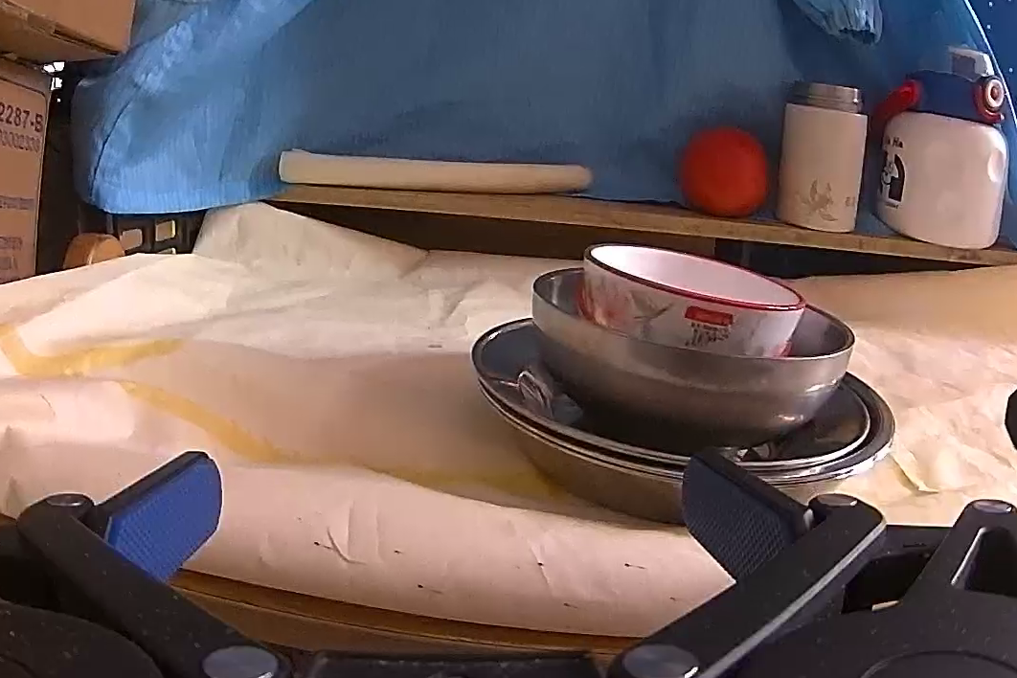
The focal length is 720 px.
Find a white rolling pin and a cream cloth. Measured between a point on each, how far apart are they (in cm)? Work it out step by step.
White rolling pin: pixel (297, 164), depth ≈ 50.5 cm
Cream cloth: pixel (270, 328), depth ≈ 36.7 cm
Difference in the image plane ≈ 11.3 cm
Depth difference = 50.5 - 36.7 = 13.8 cm
Distance = sqrt(difference in the image plane^2 + depth difference^2) = sqrt(11.3^2 + 13.8^2) = 17.8 cm
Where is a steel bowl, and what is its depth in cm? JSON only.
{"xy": [738, 402], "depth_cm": 21.4}
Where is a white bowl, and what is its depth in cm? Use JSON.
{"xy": [674, 298], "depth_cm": 22.7}
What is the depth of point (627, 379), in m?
0.222
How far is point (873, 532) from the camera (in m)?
0.081
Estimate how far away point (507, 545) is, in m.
0.175
